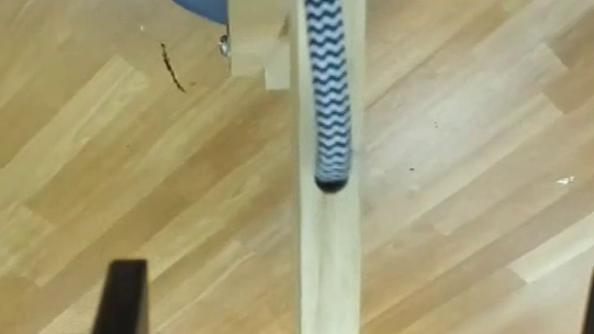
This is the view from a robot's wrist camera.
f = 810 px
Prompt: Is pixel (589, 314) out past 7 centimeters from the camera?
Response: yes

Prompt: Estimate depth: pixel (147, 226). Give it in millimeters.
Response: Depth: 517 millimeters.

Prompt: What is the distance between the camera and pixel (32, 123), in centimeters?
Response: About 46.3 centimeters from the camera.

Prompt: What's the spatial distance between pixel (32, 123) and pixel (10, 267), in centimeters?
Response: Somewhere around 12.0 centimeters.

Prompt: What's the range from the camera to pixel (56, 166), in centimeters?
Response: 48.3 centimeters.

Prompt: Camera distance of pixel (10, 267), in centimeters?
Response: Estimated at 52.8 centimeters.

